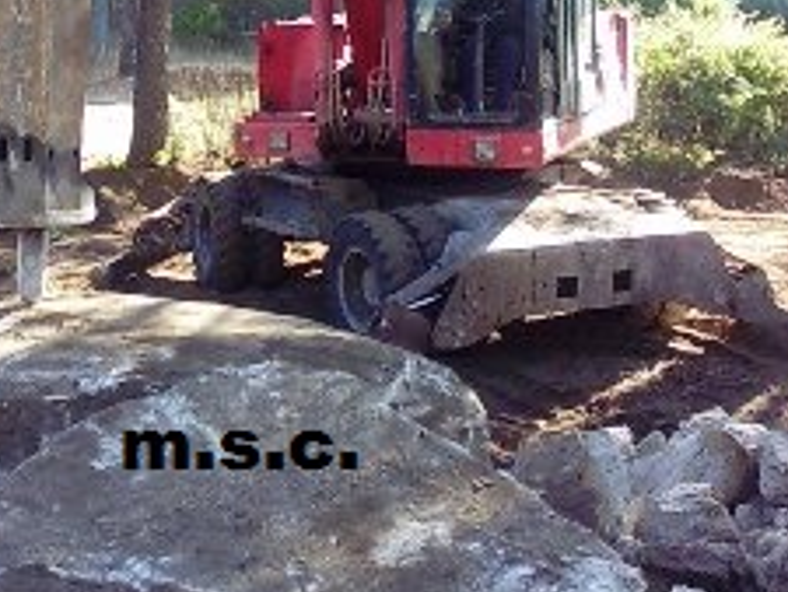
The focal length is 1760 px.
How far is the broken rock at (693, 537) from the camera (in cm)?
498.0
